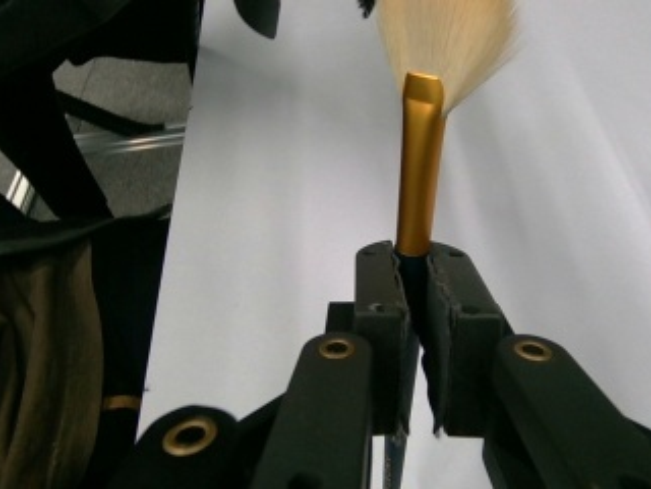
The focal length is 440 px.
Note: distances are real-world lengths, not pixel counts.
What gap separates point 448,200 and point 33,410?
305 millimetres

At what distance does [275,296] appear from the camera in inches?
9.32

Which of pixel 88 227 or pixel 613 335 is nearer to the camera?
pixel 613 335

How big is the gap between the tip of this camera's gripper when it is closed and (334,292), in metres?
0.122

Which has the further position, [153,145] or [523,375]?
[153,145]

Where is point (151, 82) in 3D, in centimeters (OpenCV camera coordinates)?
(-52.8, -49.6, 140.0)

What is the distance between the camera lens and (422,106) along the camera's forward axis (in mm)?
80

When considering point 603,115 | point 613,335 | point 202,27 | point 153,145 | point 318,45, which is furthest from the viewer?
point 153,145

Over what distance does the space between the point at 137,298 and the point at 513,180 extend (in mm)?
318

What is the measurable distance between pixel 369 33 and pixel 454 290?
31.4cm

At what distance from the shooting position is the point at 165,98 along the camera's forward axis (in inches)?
52.88

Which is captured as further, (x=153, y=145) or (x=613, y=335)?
(x=153, y=145)

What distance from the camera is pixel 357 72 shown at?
0.321 m

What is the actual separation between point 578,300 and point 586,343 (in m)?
0.021

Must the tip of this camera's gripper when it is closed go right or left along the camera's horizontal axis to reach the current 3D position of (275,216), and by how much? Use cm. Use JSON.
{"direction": "left", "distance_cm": 4.7}

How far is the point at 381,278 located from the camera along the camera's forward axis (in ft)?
0.288

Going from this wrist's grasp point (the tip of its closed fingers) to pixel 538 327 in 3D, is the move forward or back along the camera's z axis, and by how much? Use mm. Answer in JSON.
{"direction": "forward", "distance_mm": 89}

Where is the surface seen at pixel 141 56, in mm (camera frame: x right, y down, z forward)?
(-482, -497, 1208)

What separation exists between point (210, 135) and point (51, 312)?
0.608 ft

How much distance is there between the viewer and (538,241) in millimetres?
223

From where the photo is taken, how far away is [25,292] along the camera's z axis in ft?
1.176

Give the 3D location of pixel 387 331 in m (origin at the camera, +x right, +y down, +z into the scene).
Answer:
(0.011, 0.015, 0.075)

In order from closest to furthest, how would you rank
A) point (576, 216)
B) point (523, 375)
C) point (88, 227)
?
point (523, 375)
point (576, 216)
point (88, 227)

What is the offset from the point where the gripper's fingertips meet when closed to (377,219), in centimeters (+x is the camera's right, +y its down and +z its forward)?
(1.1, -2.1, 13.9)

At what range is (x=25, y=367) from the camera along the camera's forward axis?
332 millimetres

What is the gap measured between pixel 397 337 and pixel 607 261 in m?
0.187

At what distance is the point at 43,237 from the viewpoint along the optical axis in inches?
15.13
